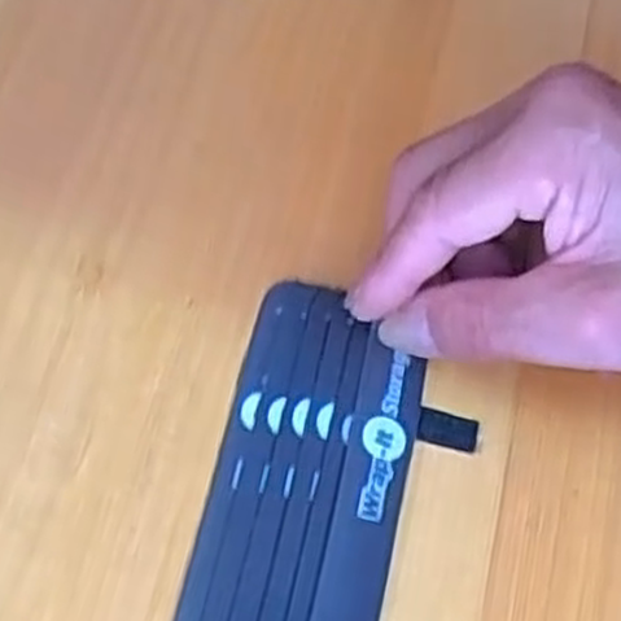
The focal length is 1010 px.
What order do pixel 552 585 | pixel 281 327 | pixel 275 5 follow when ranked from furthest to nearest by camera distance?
pixel 275 5, pixel 281 327, pixel 552 585

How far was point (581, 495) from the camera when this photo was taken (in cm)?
28.6

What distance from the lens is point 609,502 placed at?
28.6 centimetres

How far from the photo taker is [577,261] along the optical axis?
0.866 feet

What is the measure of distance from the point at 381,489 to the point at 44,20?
0.672 feet

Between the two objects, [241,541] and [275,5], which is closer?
[241,541]

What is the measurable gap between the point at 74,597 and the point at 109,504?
27 mm

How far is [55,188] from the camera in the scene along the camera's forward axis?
333mm

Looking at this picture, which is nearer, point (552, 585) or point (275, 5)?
point (552, 585)

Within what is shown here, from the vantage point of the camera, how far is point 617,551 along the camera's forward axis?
27.9 centimetres

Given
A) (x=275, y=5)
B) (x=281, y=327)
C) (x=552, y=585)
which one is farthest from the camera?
(x=275, y=5)

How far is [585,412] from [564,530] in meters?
0.035

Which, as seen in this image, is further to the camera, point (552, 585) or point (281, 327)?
point (281, 327)

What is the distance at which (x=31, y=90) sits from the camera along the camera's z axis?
34.5cm

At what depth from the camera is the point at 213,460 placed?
0.956 feet

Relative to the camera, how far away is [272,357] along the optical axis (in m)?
0.302

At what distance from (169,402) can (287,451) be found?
0.039 m

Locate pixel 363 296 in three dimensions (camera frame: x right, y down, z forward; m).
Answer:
(0.015, -0.004, 0.291)

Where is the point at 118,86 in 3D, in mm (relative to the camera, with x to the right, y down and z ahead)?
(-67, -78, 352)

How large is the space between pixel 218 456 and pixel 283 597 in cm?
4.4

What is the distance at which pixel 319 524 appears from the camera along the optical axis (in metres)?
0.280

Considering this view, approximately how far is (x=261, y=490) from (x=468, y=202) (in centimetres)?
9.8

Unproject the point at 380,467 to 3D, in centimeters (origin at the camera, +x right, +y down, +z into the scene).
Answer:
(2.0, 4.4, 28.6)
